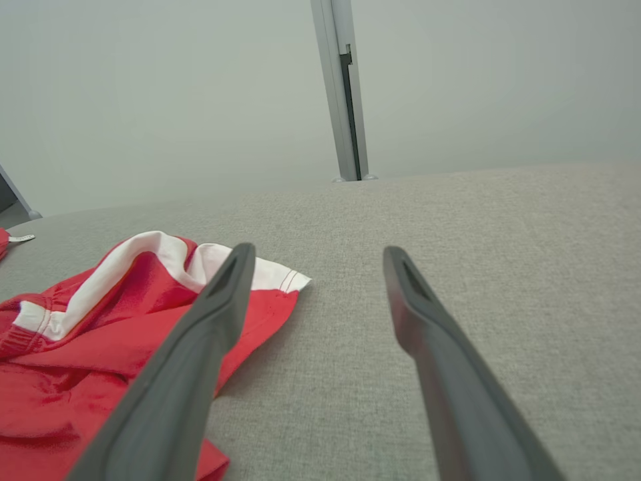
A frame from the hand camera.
**Question:** Let me know the depth of the garment at (65, 347).
**Answer:** The camera is 0.200 meters from the garment at (65, 347).

**Question:** Which is at less depth: the surface at (563, 102) or the surface at (314, 364)?
**Answer:** The surface at (314, 364).

**Question:** For the log: distance between the surface at (563, 102) and the surface at (339, 222)?
**Answer:** Best guess: 0.510 meters.

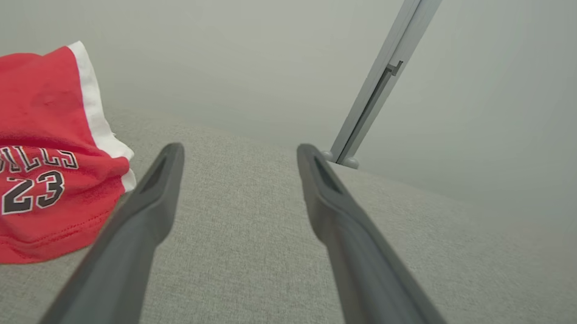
**Question:** Let me know the depth of the garment at (1, 153).
**Answer:** The camera is 0.167 meters from the garment at (1, 153).

**Question:** Which is at less depth: the surface at (259, 266) or the surface at (504, 263)?
**Answer:** The surface at (259, 266).

**Question:** For the log: distance between the surface at (193, 24) and the garment at (1, 153)?
**Answer:** Best guess: 0.520 meters.

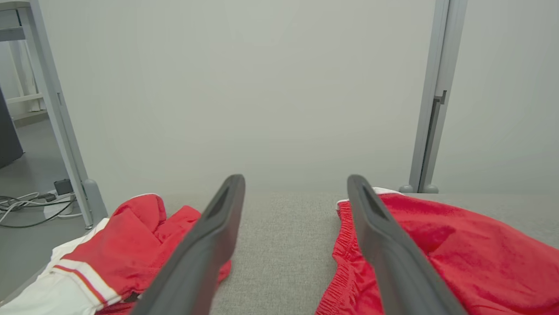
**Question:** Let me know the depth of the wall at (282, 84).
**Answer:** The camera is 0.679 meters from the wall at (282, 84).

**Question:** Which is at less depth: the surface at (533, 12) or the surface at (309, 240)?
**Answer:** The surface at (309, 240).

**Question:** For the log: distance between the wall at (282, 84) and the surface at (533, 12)?
**Answer:** Best guess: 0.593 meters.

